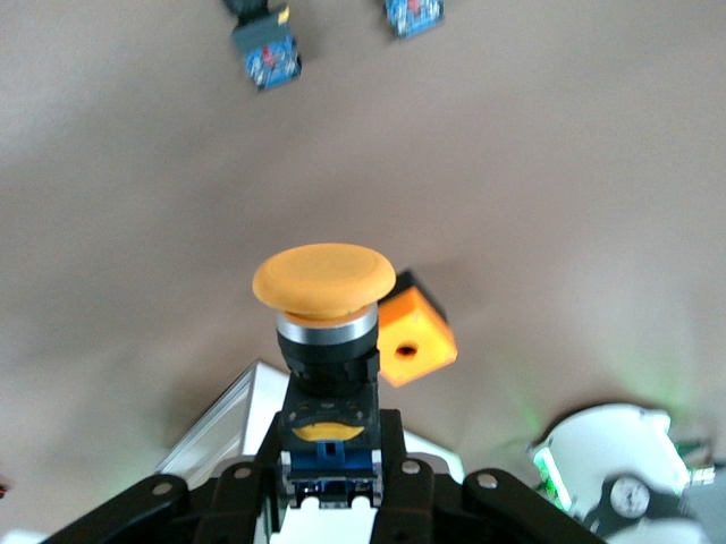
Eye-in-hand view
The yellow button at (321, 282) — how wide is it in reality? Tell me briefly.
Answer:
Something like 40 mm.
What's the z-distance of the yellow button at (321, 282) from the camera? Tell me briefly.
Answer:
About 118 mm from the camera.
